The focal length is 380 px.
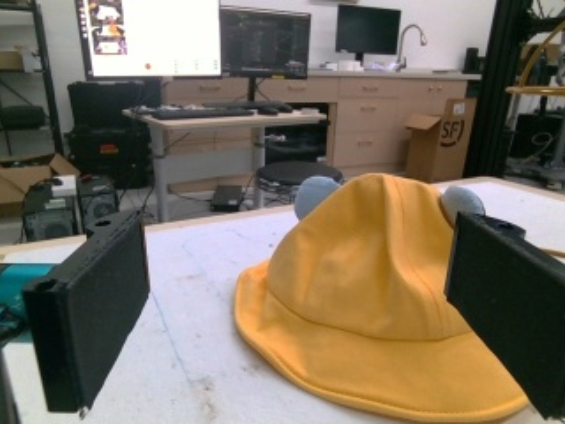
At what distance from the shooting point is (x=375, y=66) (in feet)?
11.096

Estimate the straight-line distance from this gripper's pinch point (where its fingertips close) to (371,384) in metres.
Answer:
0.160

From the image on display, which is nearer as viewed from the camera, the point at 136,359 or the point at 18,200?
the point at 136,359

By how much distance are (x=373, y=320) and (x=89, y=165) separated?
278.9cm

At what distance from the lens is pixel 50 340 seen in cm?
6.1

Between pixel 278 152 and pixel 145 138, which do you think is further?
pixel 278 152

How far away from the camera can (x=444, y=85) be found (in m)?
3.369

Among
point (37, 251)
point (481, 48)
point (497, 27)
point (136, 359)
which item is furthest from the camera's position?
point (481, 48)

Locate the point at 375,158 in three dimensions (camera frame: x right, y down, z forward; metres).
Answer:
(0.783, -0.459, 3.322)

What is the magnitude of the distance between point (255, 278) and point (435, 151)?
9.881ft

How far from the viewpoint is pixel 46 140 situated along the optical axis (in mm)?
2738

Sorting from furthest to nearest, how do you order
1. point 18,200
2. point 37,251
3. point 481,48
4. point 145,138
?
point 481,48
point 145,138
point 18,200
point 37,251

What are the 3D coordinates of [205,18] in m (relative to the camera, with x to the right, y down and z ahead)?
(-0.349, -0.874, 1.709)

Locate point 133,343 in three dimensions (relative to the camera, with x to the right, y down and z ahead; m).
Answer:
(-0.110, 0.096, 0.274)

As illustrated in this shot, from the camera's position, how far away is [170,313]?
12.26 inches

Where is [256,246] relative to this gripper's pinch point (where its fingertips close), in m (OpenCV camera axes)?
(-0.033, 0.032, 0.326)

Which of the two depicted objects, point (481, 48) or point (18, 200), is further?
point (481, 48)

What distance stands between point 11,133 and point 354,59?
281.6 centimetres

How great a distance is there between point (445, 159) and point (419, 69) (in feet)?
3.830

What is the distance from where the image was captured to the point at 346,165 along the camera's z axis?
3236mm

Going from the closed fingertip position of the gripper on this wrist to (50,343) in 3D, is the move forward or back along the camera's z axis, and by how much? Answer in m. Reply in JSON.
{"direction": "back", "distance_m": 0.053}

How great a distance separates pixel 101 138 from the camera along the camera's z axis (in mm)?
2566

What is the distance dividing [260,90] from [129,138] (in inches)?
38.14

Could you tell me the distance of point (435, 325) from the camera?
233 mm

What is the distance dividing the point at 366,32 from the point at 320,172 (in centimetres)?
244.8

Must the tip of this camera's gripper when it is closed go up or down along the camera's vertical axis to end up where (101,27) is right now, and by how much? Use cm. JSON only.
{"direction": "up", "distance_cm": 75.3}

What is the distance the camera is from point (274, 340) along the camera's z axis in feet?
0.887
